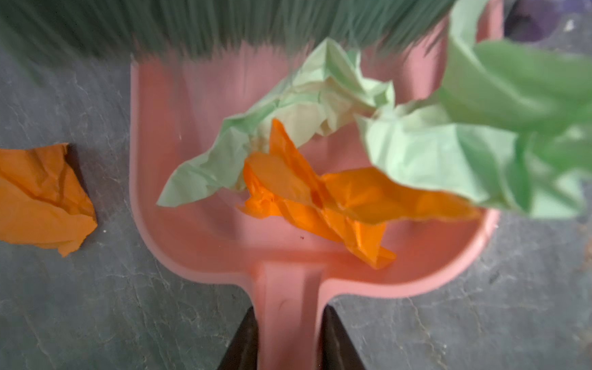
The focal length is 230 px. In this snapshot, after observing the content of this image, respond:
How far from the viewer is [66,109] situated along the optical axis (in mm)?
135

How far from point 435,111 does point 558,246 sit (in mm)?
85

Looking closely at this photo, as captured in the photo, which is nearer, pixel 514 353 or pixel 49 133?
pixel 514 353

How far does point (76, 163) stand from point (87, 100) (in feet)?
0.12

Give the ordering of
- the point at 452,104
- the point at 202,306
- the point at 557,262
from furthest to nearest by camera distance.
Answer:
the point at 202,306
the point at 557,262
the point at 452,104

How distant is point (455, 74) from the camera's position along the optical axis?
0.06 m

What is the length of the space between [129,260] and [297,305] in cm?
11.4

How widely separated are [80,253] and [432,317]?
207 mm

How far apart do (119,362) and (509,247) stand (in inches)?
9.03

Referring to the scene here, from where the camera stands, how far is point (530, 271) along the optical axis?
0.10 meters

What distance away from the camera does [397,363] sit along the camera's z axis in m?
0.11

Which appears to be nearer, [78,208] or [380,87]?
[380,87]

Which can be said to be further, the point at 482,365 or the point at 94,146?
the point at 94,146

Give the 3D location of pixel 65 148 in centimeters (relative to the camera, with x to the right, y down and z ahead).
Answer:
(-13.8, -2.0, 13.3)

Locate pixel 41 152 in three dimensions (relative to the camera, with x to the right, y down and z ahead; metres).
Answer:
(-0.138, -0.017, 0.121)

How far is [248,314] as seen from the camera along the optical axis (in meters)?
0.08

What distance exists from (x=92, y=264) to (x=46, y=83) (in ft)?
0.35

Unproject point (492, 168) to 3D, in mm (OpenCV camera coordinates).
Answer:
(45, -4, 53)

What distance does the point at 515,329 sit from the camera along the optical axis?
0.10 m

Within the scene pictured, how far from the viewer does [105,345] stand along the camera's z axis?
148mm

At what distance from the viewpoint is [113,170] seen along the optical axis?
0.13 metres

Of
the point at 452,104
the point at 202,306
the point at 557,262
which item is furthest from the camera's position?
the point at 202,306

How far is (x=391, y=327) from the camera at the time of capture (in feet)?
0.37
